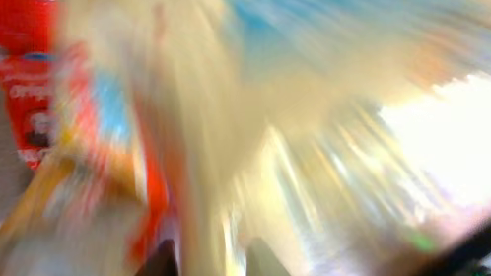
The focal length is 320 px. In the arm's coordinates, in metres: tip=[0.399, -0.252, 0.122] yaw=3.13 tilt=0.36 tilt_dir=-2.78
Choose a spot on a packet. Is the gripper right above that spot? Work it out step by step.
Packet: pixel (11, 13)
Going straight down, the gripper lands at: (149, 132)
Error right in the image ≈ -0.067 m
Error up in the image ≈ 0.071 m
Image right, in the arm's axes = (cos(yaw), sin(yaw)) = (cos(3.13), sin(3.13)) = (-1.000, 0.012)
Image up, in the arm's axes = (-sin(yaw), cos(yaw)) = (-0.012, -1.000)
Move = error right · image right + error up · image up = -0.067 · (-1.000, 0.012) + 0.071 · (-0.012, -1.000) = (0.066, -0.072) m
Goal = tip + move = (0.399, -0.252) + (0.066, -0.072) = (0.465, -0.324) m
Distance to move = √(0.066² + (-0.072)²) = 0.098 m
Lined up (within 0.02 m)? 0.098 ≥ 0.02, so no
